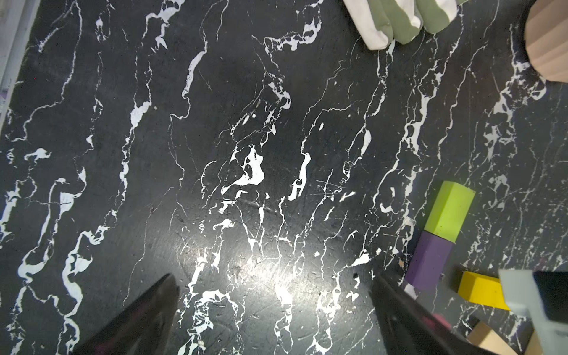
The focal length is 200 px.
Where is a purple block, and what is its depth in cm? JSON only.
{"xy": [435, 247], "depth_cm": 22.6}
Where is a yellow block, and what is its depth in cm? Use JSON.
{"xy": [480, 290], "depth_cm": 23.6}
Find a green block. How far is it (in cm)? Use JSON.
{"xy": [454, 197], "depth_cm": 22.4}
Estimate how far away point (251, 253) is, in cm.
22.1
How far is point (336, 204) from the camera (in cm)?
22.7
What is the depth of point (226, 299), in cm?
22.2
